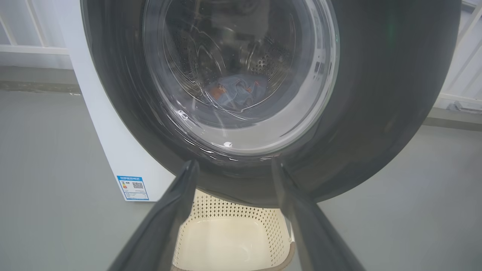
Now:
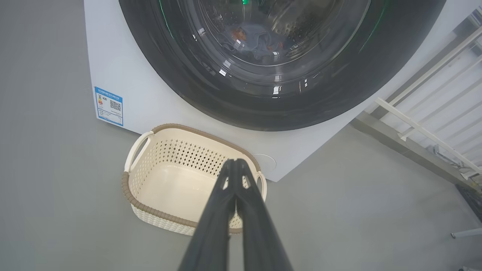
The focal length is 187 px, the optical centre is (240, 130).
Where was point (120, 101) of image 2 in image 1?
[141, 180]
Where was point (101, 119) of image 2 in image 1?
[129, 200]
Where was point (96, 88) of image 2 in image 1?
[118, 176]
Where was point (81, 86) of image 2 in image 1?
[106, 176]
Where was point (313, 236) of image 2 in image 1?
[363, 247]
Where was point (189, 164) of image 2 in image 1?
[216, 214]
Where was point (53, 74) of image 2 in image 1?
[80, 174]
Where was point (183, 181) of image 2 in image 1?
[216, 234]
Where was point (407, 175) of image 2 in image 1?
[440, 144]
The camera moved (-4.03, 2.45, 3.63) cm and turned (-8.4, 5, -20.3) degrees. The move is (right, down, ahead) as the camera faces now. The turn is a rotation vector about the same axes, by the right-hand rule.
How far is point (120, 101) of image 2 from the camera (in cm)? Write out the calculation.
Same point in image 1: (141, 180)
Lens distortion: small
Corrected for the turn = (141, 180) rotated by (8.4, -5, 20.3) degrees = (114, 113)
Disparity in y = 113 - 101 = 12 px
Pixels from centre = 113 - 130 = -17 px
Depth = (focal length · move down - pixels from centre · move ahead) / disparity = (187 · 2.45 - (-17) · 3.63) / 12 = (458.15 - (-61.71)) / 12 = 519.86 / 12 = 43.3 cm
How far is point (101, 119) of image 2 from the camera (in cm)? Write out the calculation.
Same point in image 1: (129, 200)
Lens distortion: small
Corrected for the turn = (129, 200) rotated by (8.4, -5, 20.3) degrees = (96, 128)
Disparity in y = 128 - 119 = 9 px, too small to triangulate
Depth by eye ≈ 49.2 cm
